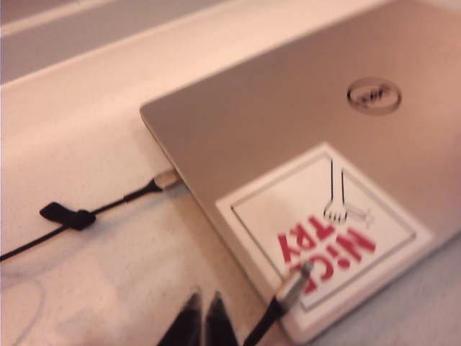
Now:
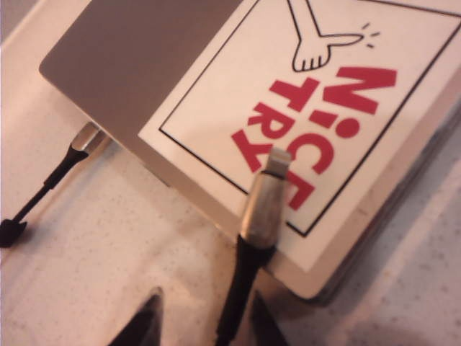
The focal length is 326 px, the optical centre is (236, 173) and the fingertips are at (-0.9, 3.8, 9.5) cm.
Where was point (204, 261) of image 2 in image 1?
[227, 297]
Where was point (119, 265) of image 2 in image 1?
[163, 276]
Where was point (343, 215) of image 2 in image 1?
[329, 308]
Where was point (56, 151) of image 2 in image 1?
[127, 171]
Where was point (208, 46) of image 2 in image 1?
[276, 169]
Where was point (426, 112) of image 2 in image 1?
[382, 273]
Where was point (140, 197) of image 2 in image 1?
[190, 236]
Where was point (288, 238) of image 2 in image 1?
[296, 308]
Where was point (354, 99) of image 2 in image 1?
[352, 249]
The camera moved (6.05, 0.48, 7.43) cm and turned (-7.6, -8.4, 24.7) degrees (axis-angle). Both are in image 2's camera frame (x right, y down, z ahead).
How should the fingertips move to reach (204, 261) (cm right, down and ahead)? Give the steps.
Same point in image 1: (227, 297)
Lens distortion: small
Without the rotation = (227, 297) rotated by (7.6, 8.4, -24.7) degrees = (316, 235)
Parallax in x = 316 − 204 = 112 px
Pixels from centre = 316 − 236 = 80 px
Depth = (focal length × move right − pixels from centre × move ahead) ÷ parallax = (326 × 6.05 − 80 × 7.43) ÷ 112 = (1972.3 − 594.4) ÷ 112 = 1377.9 ÷ 112 = 12.3 cm
Right of the camera = (x − centre x) × depth ÷ focal length = (204 − 236) × 12.3 ÷ 326 = -1.2 cm
Down from the camera = (y − centre y) × depth ÷ focal length = (261 − 173) × 12.3 ÷ 326 = 3.3 cm
Offset = (right, down, depth) − fingertips = (-1.2, 3.3, 12.3) − (-0.9, 3.8, 9.5) = (-0.3, -0.5, 2.8) cm
Between the fingers? no
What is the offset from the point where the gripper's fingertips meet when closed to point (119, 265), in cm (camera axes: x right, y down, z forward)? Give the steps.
Same point in image 1: (163, 276)
Lens distortion: small
Without the rotation = (163, 276) rotated by (7.6, 8.4, -24.7) degrees = (250, 240)
Parallax in x = 250 − 119 = 131 px
Pixels from centre = 250 − 236 = 14 px
Depth = (focal length × move right − pixels from centre × move ahead) ÷ parallax = (326 × 6.05 − 14 × 7.43) ÷ 131 = (1972.3 − 104.02) ÷ 131 = 1868.28 ÷ 131 = 14.3 cm
Right of the camera = (x − centre x) × depth ÷ focal length = (119 − 236) × 14.3 ÷ 326 = -5.1 cm
Down from the camera = (y − centre y) × depth ÷ focal length = (265 − 173) × 14.3 ÷ 326 = 4.0 cm
Offset = (right, down, depth) − fingertips = (-5.1, 4.0, 14.3) − (-0.9, 3.8, 9.5) = (-4.2, 0.2, 4.8) cm
Between the fingers? no
